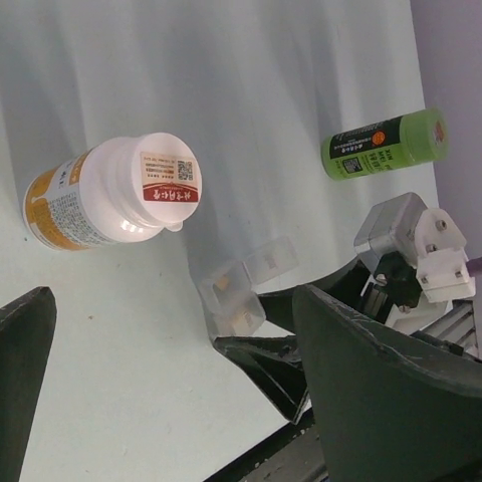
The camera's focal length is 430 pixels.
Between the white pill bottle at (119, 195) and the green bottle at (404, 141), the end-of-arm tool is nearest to the white pill bottle.
